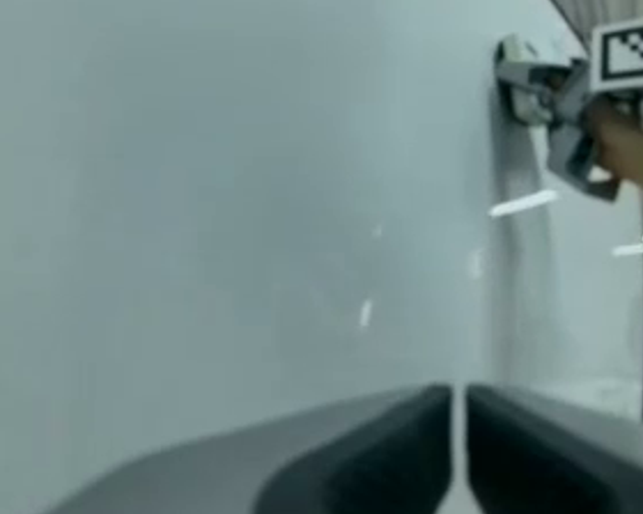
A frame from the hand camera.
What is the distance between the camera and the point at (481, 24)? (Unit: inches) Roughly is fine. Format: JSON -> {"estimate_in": 13}
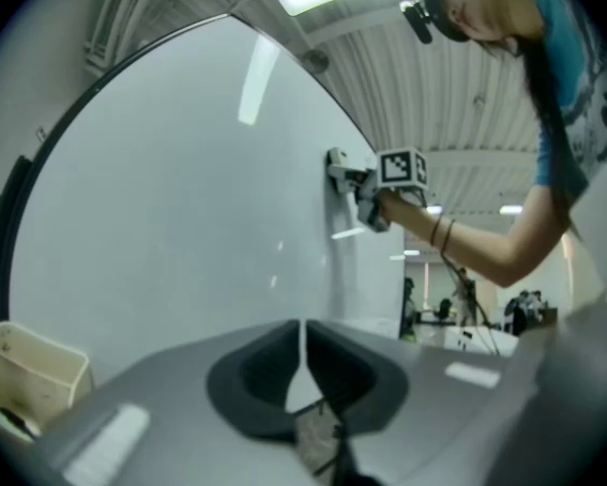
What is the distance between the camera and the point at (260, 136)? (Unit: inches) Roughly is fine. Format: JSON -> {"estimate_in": 9}
